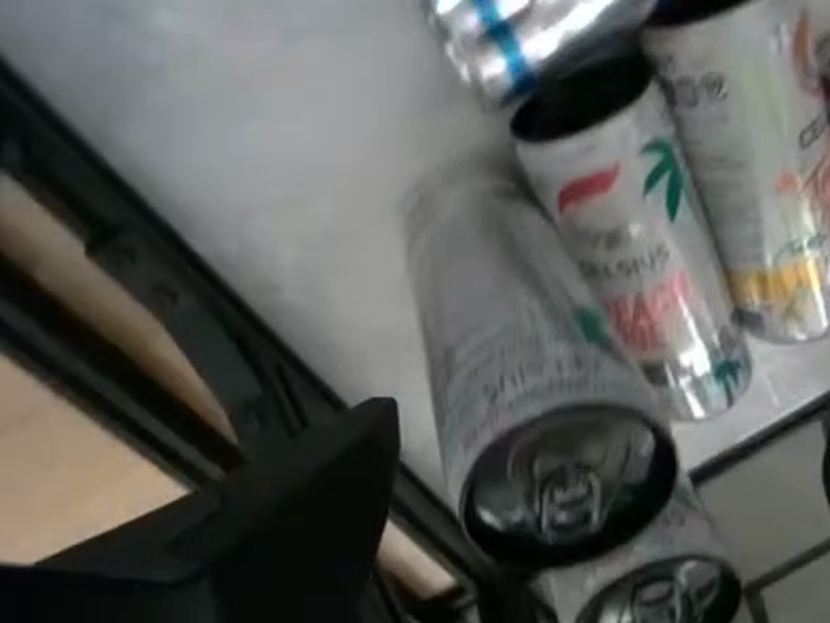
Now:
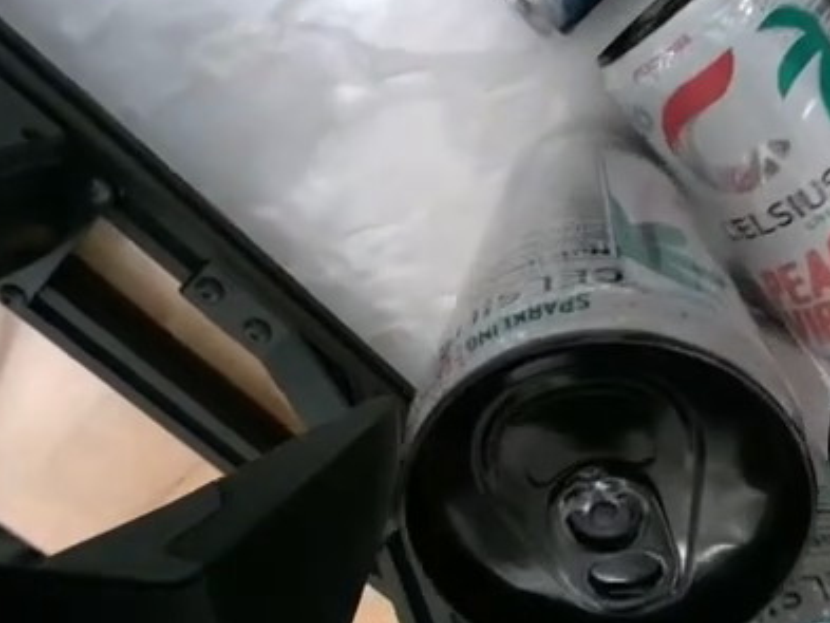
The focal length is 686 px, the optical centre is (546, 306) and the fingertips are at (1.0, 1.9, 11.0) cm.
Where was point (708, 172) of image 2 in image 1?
[582, 232]
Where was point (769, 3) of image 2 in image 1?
[647, 134]
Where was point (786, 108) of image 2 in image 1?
[644, 205]
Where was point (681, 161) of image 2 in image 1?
[563, 221]
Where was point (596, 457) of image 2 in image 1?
[566, 460]
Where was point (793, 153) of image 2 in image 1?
[641, 233]
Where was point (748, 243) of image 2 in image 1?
[598, 281]
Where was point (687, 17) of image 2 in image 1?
[597, 135]
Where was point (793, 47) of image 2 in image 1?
[656, 166]
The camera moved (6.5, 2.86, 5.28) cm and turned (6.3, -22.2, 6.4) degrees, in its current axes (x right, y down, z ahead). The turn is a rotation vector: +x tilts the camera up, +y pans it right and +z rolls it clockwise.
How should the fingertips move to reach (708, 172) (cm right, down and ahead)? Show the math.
In image 1: (582, 232)
Lens distortion: small
Corrected for the turn = (582, 232) rotated by (-6.3, 22.2, -6.4) degrees = (862, 285)
Shift in x = 862 - 708 = 154 px
Pixels from centre = 862 - 546 = 316 px
Depth = (focal length * move right - pixels from centre * move ahead) / shift = (686 * 6.5 - 316 * 5.28) / 154 = (4459 - 1668.48) / 154 = 2790.52 / 154 = 18.1 cm
Right of the camera = (x - centre x) * depth / focal length = (708 - 546) * 18.1 / 686 = 4.3 cm
Down from the camera = (y - centre y) * depth / focal length = (172 - 306) * 18.1 / 686 = -3.5 cm
Offset = (right, down, depth) - fingertips = (4.3, -3.5, 18.1) - (1.0, 1.9, 11.0) = (3.3, -5.4, 7.1) cm
Between the fingers? no
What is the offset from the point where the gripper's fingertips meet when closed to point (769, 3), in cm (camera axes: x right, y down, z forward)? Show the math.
In image 1: (647, 134)
Lens distortion: small
Corrected for the turn = (647, 134) rotated by (-6.3, 22.2, -6.4) degrees = (925, 167)
Shift in y = 167 - 3 = 164 px
Pixels from centre = 167 - 306 = -139 px
Depth = (focal length * move down - pixels from centre * move ahead) / shift = (686 * 2.86 - (-139) * 5.28) / 164 = (1961.96 - (-733.92)) / 164 = 2695.88 / 164 = 16.4 cm
Right of the camera = (x - centre x) * depth / focal length = (769 - 546) * 16.4 / 686 = 5.3 cm
Down from the camera = (y - centre y) * depth / focal length = (3 - 306) * 16.4 / 686 = -7.2 cm
Offset = (right, down, depth) - fingertips = (5.3, -7.2, 16.4) - (1.0, 1.9, 11.0) = (4.3, -9.1, 5.4) cm
Between the fingers? no
